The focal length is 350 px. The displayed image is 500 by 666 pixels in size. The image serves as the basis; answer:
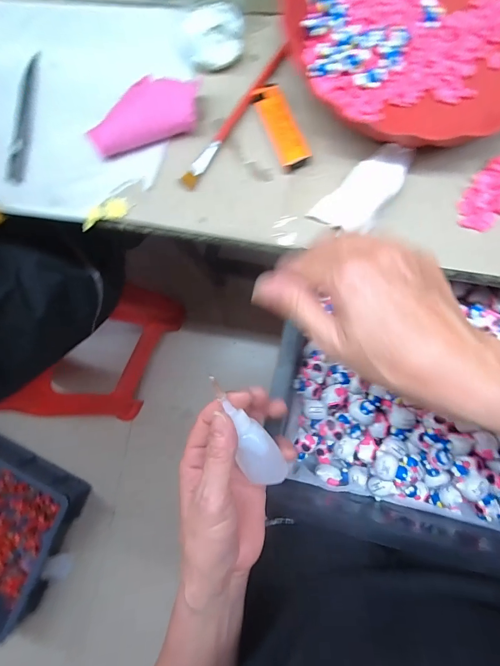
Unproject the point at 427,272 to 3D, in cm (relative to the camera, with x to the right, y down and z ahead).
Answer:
(9.2, -3.1, 18.4)

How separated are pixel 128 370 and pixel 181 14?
76.0cm

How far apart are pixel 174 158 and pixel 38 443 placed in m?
1.01

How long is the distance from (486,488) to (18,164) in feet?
1.81

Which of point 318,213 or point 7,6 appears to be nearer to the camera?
point 318,213

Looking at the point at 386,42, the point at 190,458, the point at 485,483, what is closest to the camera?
the point at 190,458

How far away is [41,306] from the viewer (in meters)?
0.52

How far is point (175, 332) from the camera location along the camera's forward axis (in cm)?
106.6

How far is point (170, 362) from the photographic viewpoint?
1.09 meters

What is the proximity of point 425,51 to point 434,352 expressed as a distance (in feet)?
0.95

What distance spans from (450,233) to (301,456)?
265 mm

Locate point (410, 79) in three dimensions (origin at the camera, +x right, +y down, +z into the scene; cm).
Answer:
(13.9, -21.9, 30.7)

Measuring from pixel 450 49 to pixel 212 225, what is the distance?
25.0 centimetres

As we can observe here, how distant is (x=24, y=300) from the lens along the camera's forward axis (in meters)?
0.51

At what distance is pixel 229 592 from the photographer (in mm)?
241

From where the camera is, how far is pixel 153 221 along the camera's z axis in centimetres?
33.4

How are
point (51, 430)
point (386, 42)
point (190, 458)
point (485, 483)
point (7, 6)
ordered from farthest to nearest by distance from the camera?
point (51, 430) > point (7, 6) > point (485, 483) > point (386, 42) > point (190, 458)

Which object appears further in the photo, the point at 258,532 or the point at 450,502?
the point at 450,502

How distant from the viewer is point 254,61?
336mm

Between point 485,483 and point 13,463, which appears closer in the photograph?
point 485,483

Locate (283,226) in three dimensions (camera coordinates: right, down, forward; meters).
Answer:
(0.030, -0.096, 0.318)

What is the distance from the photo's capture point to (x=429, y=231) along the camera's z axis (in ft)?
0.98

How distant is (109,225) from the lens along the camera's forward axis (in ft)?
1.13
